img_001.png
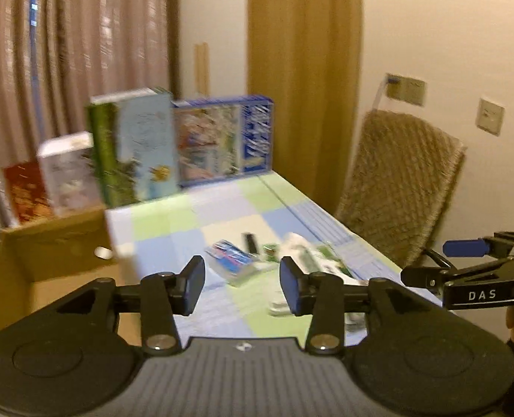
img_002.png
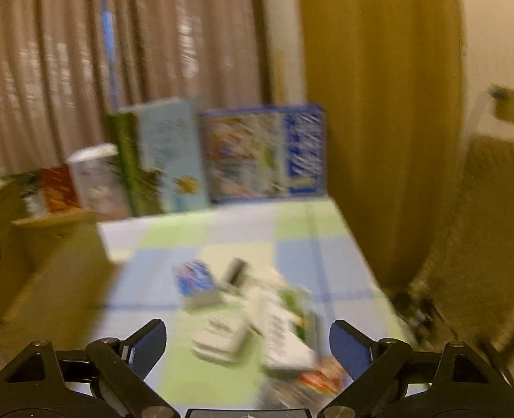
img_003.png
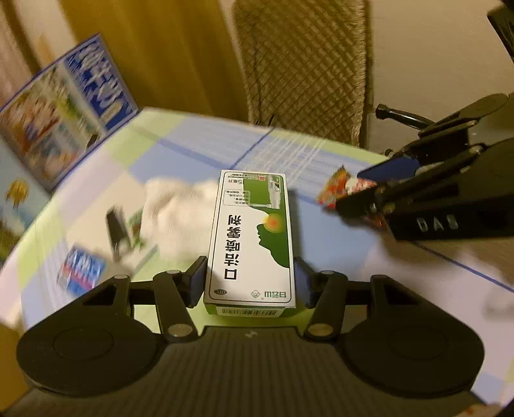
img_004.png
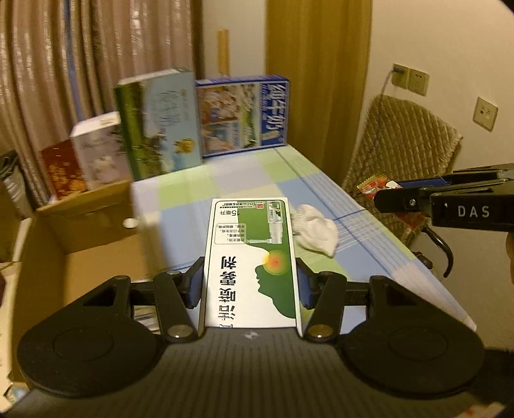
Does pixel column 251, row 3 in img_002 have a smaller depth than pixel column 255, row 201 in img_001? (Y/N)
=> N
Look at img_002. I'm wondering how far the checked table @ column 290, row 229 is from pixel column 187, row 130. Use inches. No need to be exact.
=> approximately 12 inches
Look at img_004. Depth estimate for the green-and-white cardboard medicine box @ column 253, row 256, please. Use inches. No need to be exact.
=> approximately 5 inches
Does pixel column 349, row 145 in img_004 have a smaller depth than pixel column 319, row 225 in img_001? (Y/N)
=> N
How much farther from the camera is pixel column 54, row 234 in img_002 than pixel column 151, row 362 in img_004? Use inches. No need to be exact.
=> 19 inches
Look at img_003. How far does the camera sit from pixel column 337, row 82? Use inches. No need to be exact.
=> approximately 22 inches
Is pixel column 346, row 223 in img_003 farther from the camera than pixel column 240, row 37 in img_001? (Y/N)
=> N
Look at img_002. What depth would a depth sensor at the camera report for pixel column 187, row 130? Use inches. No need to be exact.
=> approximately 26 inches
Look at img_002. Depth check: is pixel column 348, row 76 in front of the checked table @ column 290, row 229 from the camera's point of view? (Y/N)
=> N
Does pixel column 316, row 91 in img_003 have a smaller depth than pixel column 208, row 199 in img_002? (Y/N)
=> Y
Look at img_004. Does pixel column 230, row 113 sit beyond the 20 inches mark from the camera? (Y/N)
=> Y
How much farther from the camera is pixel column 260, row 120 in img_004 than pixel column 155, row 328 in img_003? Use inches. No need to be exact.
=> 21 inches
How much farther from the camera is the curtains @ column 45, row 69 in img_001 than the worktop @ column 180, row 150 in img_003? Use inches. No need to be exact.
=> 26 inches
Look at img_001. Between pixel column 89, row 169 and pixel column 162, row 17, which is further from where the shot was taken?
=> pixel column 162, row 17
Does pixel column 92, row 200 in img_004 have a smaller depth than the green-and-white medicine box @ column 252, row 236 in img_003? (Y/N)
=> N
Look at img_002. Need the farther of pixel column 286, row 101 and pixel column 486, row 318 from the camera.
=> pixel column 286, row 101
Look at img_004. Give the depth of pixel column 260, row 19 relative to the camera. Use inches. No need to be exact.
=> approximately 24 inches
